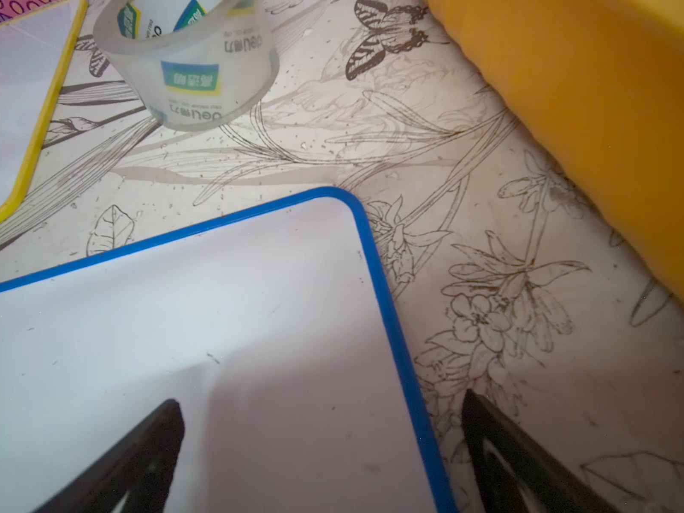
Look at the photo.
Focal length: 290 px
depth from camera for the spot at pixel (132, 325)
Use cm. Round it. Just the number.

13

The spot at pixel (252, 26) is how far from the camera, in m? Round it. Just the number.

0.16

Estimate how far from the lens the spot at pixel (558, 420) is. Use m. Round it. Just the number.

0.10

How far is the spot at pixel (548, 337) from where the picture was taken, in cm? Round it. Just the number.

11

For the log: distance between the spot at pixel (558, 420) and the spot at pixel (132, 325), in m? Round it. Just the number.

0.18

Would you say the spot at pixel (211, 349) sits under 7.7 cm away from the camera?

No

